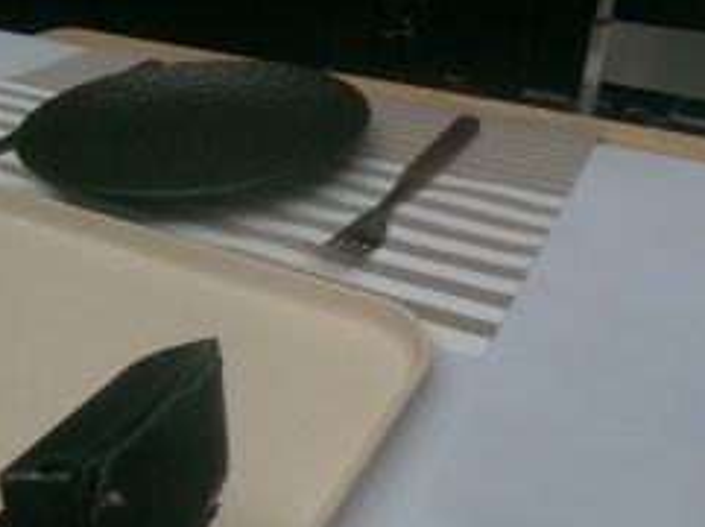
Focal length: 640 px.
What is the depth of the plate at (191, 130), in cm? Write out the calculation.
Actual size ≈ 20.3 cm
Edge pixels: (21, 128), (364, 128)
Size in pixels = 364 - 21 = 343 px
Distance from the camera = focal length * actual size / size in pixels = 640 * 20.3 / 343 = 37.9 cm
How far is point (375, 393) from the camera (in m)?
0.242
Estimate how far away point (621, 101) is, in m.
2.029
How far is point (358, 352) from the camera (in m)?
0.259
